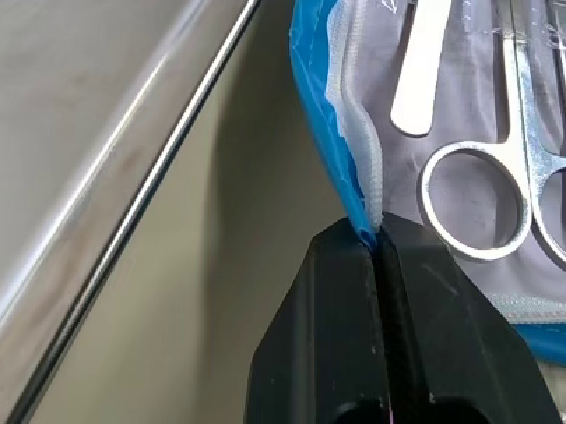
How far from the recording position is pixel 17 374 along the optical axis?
102mm

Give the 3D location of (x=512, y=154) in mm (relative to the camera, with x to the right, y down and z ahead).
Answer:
(47, -12, 109)

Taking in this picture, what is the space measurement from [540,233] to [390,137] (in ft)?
0.114

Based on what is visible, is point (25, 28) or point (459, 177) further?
point (25, 28)

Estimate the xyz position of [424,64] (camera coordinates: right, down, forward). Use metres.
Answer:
(0.031, -0.032, 0.117)

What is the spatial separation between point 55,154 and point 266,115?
48 millimetres

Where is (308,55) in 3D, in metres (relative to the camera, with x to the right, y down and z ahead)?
(0.005, -0.030, 0.103)

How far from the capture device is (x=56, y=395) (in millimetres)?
101

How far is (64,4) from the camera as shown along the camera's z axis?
151 millimetres

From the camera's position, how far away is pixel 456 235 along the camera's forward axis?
106mm

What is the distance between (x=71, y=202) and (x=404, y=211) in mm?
67

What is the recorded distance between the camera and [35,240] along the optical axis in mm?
114

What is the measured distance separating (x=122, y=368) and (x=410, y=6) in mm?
98

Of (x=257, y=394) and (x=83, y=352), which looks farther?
(x=83, y=352)

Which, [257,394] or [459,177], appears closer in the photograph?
[257,394]

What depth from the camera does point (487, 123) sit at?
4.50 inches

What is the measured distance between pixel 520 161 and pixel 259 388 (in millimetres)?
75

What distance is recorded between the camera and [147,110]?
5.07 inches

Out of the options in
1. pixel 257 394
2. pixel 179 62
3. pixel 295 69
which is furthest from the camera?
pixel 179 62

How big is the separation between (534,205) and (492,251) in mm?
15

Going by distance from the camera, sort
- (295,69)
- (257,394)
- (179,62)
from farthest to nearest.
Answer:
(179,62)
(295,69)
(257,394)

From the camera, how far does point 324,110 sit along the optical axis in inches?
3.81

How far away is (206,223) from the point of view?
4.51 inches
